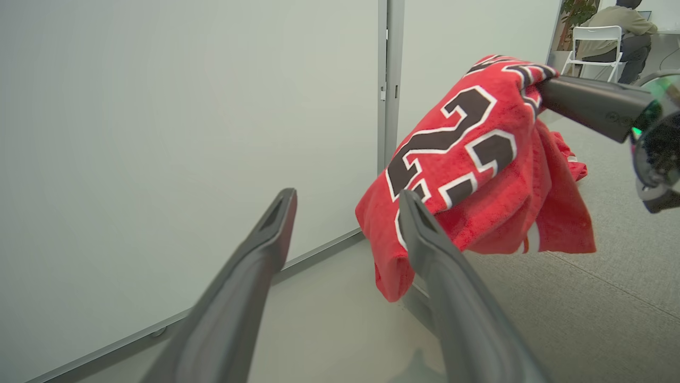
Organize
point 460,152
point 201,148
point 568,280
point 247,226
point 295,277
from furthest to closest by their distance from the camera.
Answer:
point 295,277 → point 247,226 → point 201,148 → point 568,280 → point 460,152

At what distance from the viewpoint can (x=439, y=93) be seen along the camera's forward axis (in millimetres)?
836

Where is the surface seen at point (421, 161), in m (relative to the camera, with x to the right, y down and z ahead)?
(0.052, -0.027, 0.170)

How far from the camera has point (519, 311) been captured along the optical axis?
0.407m

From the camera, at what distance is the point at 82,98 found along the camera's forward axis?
15.22 inches

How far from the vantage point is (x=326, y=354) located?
59.9cm

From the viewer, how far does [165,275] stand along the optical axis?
1.880ft

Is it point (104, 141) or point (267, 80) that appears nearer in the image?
point (104, 141)

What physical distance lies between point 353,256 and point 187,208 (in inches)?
20.90

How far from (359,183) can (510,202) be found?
25.73 inches

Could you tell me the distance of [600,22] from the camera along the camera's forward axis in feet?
7.217

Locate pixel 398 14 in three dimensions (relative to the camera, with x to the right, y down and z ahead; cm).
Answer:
(14.2, -47.4, 64.0)

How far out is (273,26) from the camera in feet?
1.640

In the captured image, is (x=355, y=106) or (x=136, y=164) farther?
(x=355, y=106)

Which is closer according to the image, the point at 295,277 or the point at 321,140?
the point at 321,140

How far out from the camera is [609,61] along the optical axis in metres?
2.196

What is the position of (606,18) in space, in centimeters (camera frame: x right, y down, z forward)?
(242.6, -168.2, 216.0)

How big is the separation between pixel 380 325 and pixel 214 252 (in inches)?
17.87

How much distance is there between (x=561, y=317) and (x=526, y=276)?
0.231ft

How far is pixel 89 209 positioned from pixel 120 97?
0.215 m

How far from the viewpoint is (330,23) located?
1.833 feet

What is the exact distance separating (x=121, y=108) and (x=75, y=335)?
0.496m

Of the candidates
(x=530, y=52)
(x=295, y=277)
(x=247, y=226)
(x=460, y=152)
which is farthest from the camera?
(x=530, y=52)
